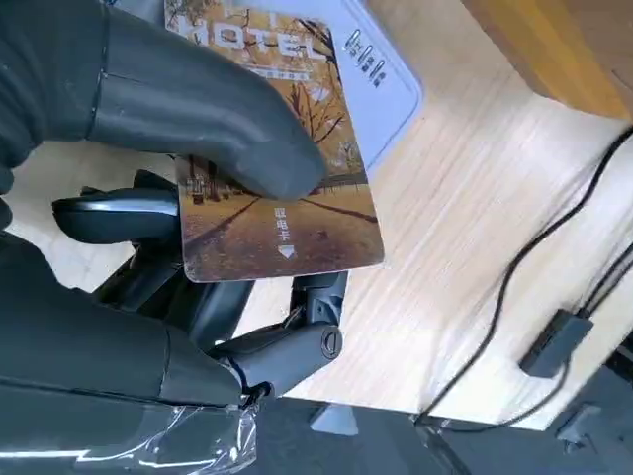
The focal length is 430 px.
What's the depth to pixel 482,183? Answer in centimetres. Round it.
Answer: 26 cm
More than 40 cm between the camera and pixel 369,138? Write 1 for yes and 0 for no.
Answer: 0
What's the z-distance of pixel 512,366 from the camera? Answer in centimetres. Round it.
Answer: 40 cm
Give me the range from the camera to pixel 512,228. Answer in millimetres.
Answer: 301 mm
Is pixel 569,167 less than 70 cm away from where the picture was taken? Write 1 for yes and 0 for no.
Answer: 1
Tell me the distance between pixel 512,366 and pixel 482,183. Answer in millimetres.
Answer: 222 mm
